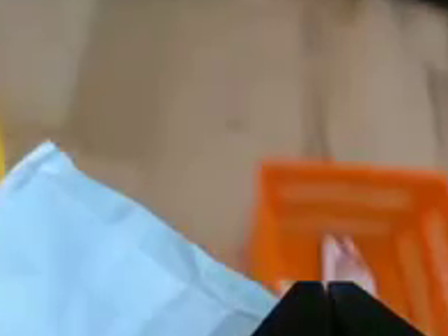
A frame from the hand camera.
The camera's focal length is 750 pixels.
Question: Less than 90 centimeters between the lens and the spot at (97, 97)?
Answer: yes

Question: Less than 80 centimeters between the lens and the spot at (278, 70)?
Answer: yes

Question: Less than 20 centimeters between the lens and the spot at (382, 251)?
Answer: no

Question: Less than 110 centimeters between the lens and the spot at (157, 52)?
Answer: yes

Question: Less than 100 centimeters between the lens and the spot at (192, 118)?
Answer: yes

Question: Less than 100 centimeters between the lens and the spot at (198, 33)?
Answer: yes

